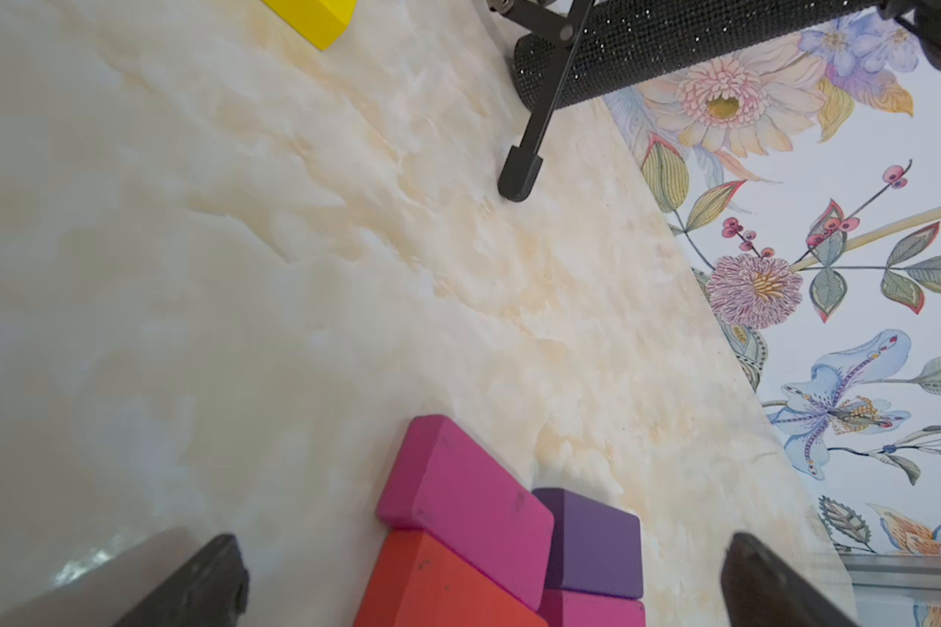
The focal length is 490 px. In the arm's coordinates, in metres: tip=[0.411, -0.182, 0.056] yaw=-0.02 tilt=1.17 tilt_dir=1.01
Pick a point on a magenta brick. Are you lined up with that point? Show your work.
Magenta brick: pixel (451, 492)
Where the gripper would land if lowered vertically: (340, 557)
Error right in the image ≈ 0.024 m
Error up in the image ≈ 0.014 m
Image right, in the arm's axes = (cos(yaw), sin(yaw)) = (cos(-0.02), sin(-0.02)) = (1.000, -0.020)
Image up, in the arm's axes = (-sin(yaw), cos(yaw)) = (0.020, 1.000)
Move = error right · image right + error up · image up = 0.024 · (1.000, -0.020) + 0.014 · (0.020, 1.000) = (0.024, 0.014) m
New position = tip + move = (0.411, -0.182) + (0.024, 0.014) = (0.435, -0.168) m
Length of the move = √(0.024² + 0.014²) = 0.028 m
Lined up (within 0.02 m)? 0.028 ≥ 0.02, so no
